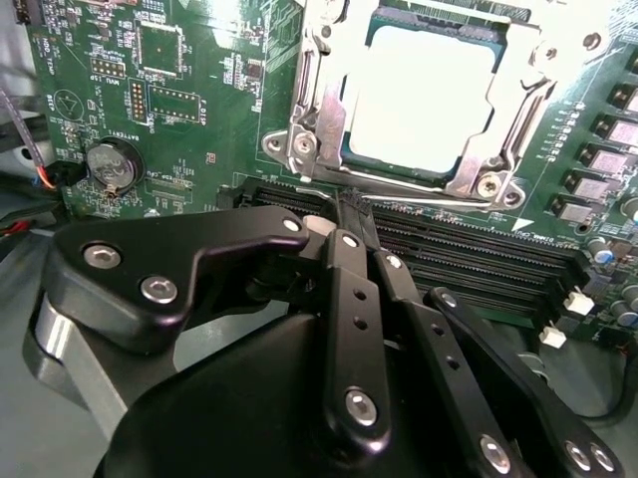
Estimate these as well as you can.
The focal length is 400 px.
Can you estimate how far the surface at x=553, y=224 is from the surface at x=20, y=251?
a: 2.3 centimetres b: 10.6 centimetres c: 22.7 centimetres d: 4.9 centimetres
c
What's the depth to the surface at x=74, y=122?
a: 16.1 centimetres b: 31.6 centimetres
a
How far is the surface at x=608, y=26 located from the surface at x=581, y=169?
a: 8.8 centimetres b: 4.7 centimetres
b
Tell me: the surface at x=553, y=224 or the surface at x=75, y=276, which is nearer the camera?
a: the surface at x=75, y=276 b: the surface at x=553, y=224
a
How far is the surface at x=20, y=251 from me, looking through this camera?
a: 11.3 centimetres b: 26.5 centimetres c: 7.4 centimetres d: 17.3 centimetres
d
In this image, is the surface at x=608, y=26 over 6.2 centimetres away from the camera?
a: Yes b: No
a
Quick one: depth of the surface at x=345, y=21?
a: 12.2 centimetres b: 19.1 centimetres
a
